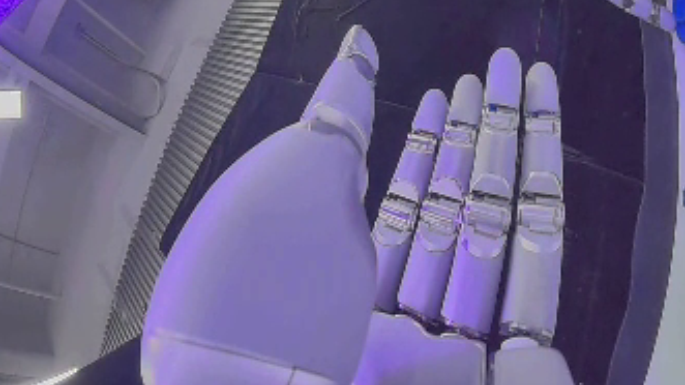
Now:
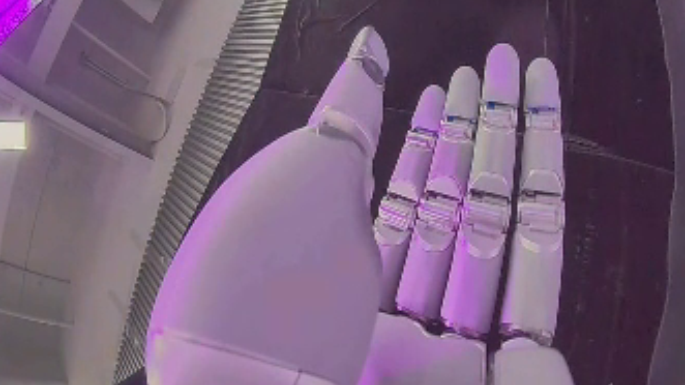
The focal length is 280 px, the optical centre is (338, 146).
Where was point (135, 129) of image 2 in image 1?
[129, 104]
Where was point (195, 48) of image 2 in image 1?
[192, 26]
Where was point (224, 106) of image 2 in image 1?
[219, 86]
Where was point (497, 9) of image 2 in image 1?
[493, 13]
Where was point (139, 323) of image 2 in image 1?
[127, 297]
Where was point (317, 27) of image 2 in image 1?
[316, 15]
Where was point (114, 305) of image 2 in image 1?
[103, 279]
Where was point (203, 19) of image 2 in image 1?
out of view
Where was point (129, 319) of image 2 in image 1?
[117, 294]
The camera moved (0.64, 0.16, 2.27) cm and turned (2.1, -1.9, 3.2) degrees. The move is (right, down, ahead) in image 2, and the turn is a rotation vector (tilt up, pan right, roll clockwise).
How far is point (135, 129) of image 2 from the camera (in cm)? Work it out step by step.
Match in image 1: (129, 104)
Lens distortion: too large to triangulate
Estimated depth: about 155.1 cm
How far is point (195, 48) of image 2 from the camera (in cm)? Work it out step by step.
Match in image 1: (192, 26)
Lens distortion: too large to triangulate
Estimated depth: about 173.7 cm
